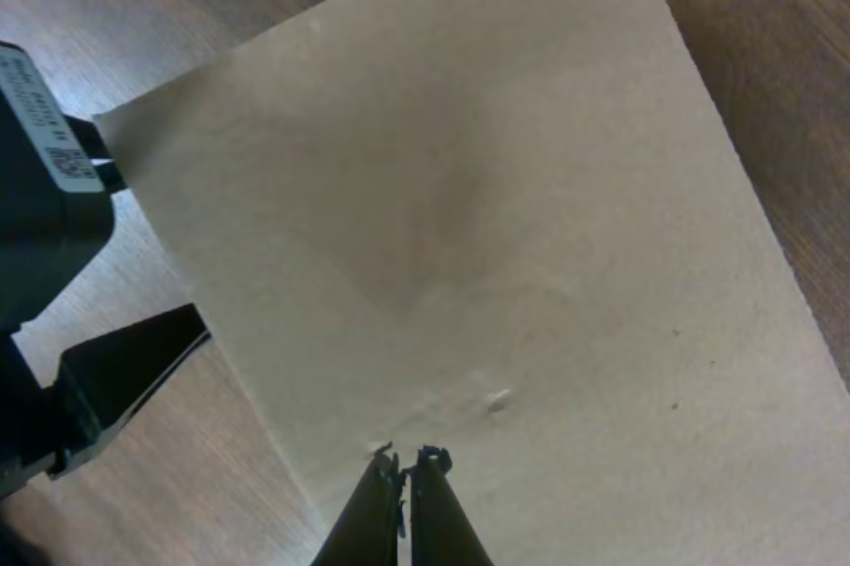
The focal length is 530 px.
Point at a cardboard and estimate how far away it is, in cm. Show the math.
Location: (437, 177)
Edge pixels: (277, 442), (761, 212)
Size in the image = √((761 - 277)² + (442 - 212)²) = 536 px
True size ≈ 13.6 cm
Distance = focal length · true size / size in the image = 530 · 13.6 / 536 = 13.4 cm
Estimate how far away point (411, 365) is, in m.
0.13
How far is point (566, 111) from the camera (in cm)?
13.0
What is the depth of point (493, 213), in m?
0.13
